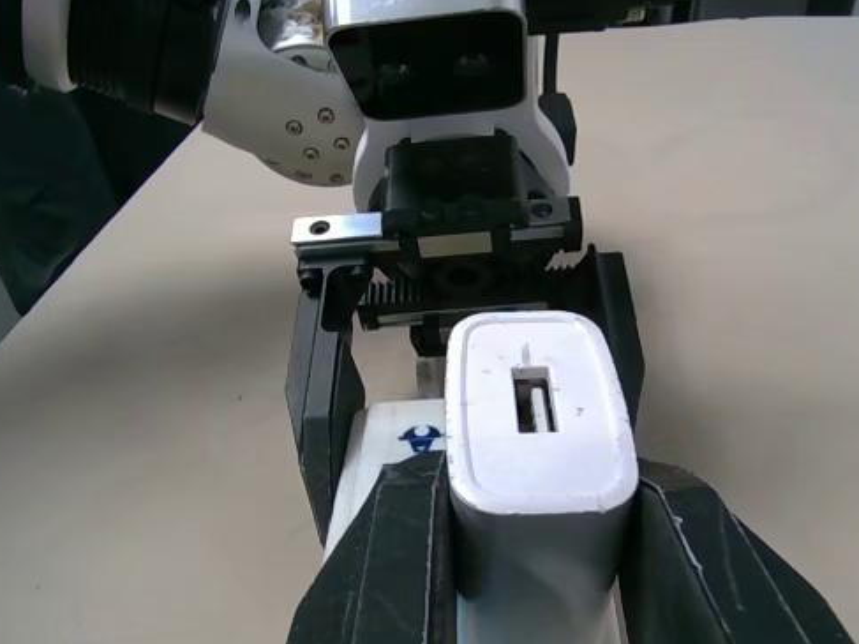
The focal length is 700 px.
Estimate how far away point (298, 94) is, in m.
0.225
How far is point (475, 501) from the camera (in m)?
0.080
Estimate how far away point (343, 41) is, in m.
0.144
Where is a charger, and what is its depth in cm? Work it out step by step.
Location: (542, 466)
Endpoints: (453, 504), (630, 499)
Size in pixels = sqrt((630 - 453)^2 + (504 - 499)^2) = 177 px
Actual size ≈ 2.0 cm
Depth = focal length * actual size / size in pixels = 700 * 2.0 / 177 = 7.9 cm
